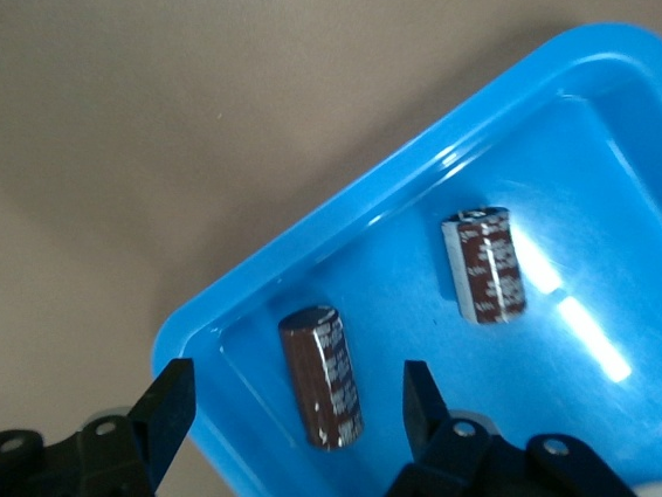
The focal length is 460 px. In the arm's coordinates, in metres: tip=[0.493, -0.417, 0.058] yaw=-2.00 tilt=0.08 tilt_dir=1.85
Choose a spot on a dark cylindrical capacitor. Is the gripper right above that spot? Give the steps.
Dark cylindrical capacitor: at (314, 339)
Spot straight below the gripper: (308, 348)
Error right in the picture ~ 0.002 m
Error up in the picture ~ 0.004 m
Picture right, in the arm's axes = (cos(yaw), sin(yaw)) = (cos(-2.00), sin(-2.00)) = (-0.416, -0.909)
Picture up, in the arm's axes = (-sin(yaw), cos(yaw)) = (0.909, -0.416)
Move = error right * picture right + error up * picture up = 0.002 * (-0.416, -0.909) + 0.004 * (0.909, -0.416) = (0.003, -0.003) m
Target = tip + move = (0.493, -0.417) + (0.003, -0.003) = (0.496, -0.420) m
Length of the move = sqrt(0.003**2 + (-0.003)**2) = 0.004 m
Lined up (within 0.02 m)? 0.004 < 0.02, so yes
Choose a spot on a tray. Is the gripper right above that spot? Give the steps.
Tray: at (578, 140)
Spot straight below the gripper: (308, 348)
Error right in the picture ~ 0.124 m
Error up in the picture ~ 0.090 m
Picture right, in the arm's axes = (cos(yaw), sin(yaw)) = (cos(-2.00), sin(-2.00)) = (-0.416, -0.909)
Picture up, in the arm's axes = (-sin(yaw), cos(yaw)) = (0.909, -0.416)
Move = error right * picture right + error up * picture up = 0.124 * (-0.416, -0.909) + 0.090 * (0.909, -0.416) = (0.030, -0.150) m
Target = tip + move = (0.493, -0.417) + (0.030, -0.150) = (0.523, -0.567) m
Length of the move = sqrt(0.030**2 + (-0.150)**2) = 0.153 m
Lined up (within 0.02 m)? 0.153 >= 0.02, so no
